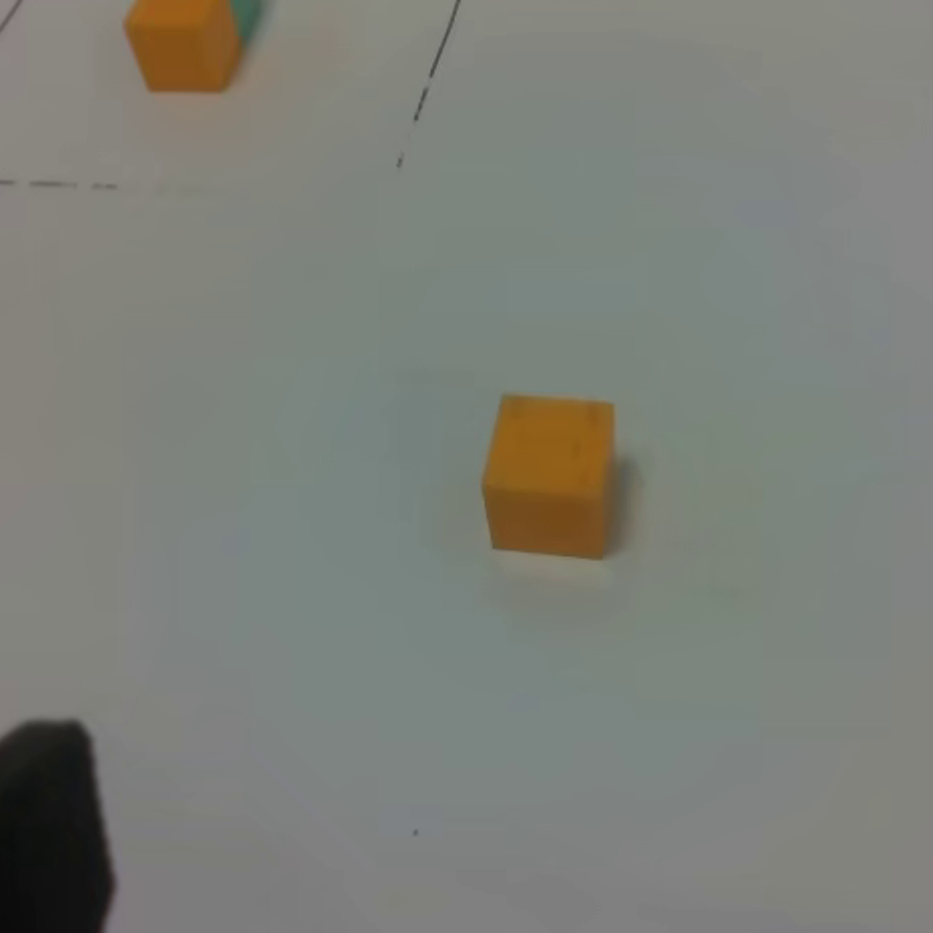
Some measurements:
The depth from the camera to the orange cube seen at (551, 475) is 38.9 centimeters.
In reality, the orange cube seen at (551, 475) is 4.2 centimeters wide.
